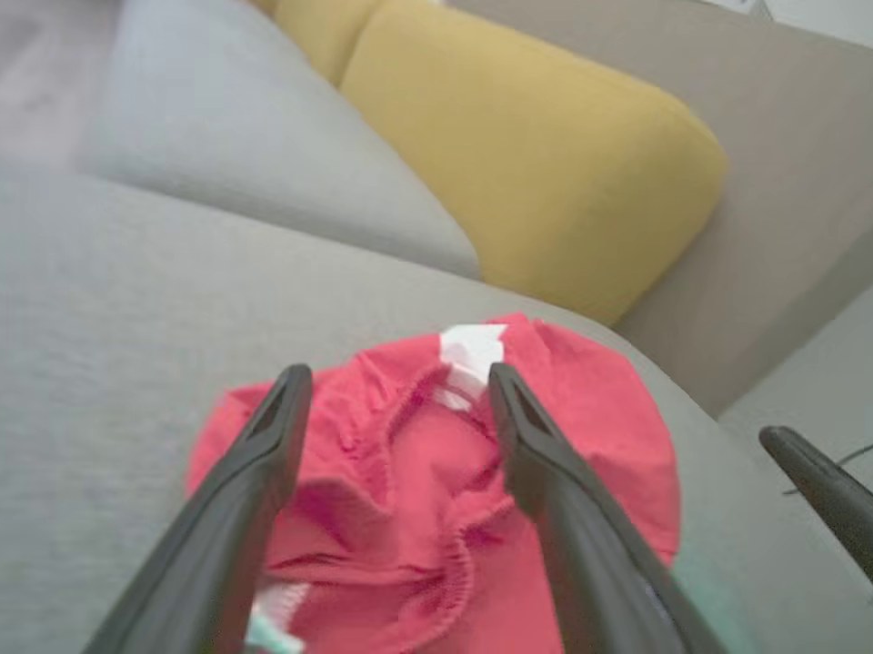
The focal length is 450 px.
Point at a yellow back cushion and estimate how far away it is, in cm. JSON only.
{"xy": [569, 162], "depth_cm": 68.4}
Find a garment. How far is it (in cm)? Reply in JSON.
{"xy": [404, 534], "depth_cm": 16.2}
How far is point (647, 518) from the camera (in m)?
0.22
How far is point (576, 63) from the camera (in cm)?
74.3
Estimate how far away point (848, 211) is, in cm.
64.2
